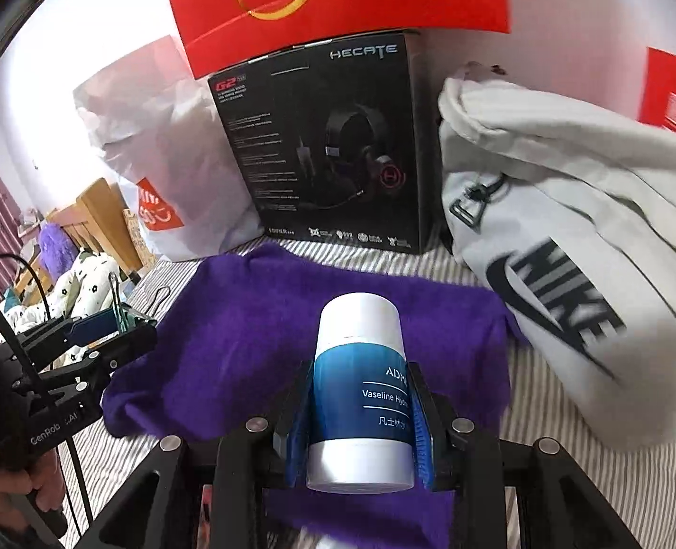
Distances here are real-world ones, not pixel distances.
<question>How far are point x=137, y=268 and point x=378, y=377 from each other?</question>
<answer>approximately 967 mm</answer>
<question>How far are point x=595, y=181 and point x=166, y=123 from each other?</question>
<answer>approximately 395 mm</answer>
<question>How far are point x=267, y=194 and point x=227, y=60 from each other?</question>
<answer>approximately 170 mm</answer>
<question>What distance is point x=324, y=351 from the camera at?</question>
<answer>approximately 103 mm</answer>
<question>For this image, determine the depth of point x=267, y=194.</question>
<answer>approximately 338 mm</answer>
